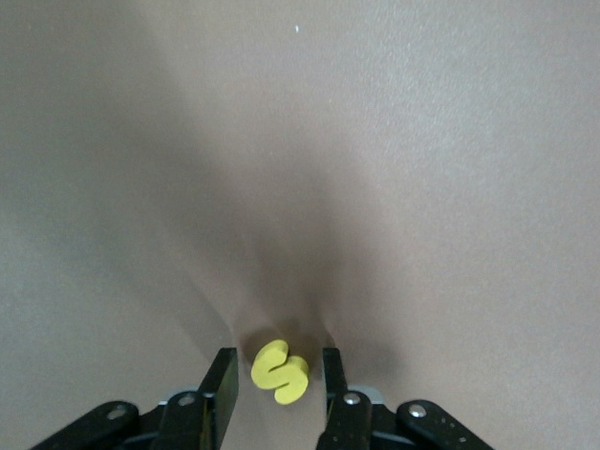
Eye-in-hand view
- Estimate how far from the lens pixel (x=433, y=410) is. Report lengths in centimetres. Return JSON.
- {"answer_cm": 10.6}
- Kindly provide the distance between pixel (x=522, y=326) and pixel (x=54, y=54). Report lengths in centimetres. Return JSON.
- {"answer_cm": 21.3}
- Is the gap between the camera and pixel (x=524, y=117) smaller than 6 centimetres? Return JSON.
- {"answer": false}
